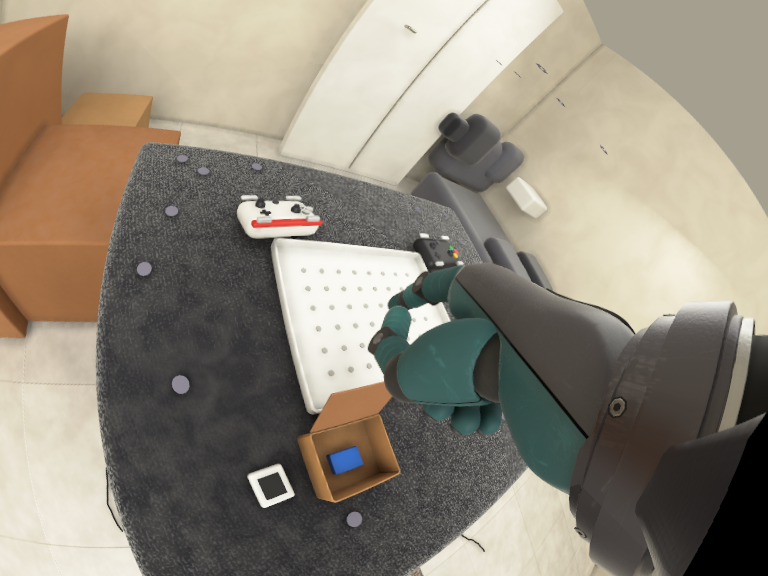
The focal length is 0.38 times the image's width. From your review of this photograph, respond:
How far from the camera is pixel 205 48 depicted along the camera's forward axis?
1.11m

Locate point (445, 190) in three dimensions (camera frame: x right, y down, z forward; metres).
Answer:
(0.526, -0.833, 2.342)

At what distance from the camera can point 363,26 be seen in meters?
1.21

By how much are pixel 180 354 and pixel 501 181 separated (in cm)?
313.5

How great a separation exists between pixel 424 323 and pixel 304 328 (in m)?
0.32

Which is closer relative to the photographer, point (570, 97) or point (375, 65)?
point (375, 65)

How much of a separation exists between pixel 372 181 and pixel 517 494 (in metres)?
2.75

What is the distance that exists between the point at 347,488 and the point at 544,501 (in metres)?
2.23

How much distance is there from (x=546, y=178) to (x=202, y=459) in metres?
3.08

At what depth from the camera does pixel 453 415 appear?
0.401ft

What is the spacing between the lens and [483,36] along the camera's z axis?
55.28 inches

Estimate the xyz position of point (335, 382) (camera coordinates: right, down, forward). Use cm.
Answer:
(-8.7, 16.9, 49.4)

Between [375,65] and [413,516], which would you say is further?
[375,65]

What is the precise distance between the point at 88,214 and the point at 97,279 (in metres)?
0.21

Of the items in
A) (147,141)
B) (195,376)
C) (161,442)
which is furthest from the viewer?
(147,141)

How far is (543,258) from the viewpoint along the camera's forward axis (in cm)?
246.4

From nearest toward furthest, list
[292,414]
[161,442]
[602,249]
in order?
[161,442] < [292,414] < [602,249]

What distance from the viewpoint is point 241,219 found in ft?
1.70

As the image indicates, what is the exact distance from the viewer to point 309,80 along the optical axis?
5.390 ft

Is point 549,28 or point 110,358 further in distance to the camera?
point 549,28

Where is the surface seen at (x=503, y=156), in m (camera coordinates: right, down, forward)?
(1.172, -1.290, 2.473)

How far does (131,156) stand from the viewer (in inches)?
25.61

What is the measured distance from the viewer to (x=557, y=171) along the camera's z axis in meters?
2.29
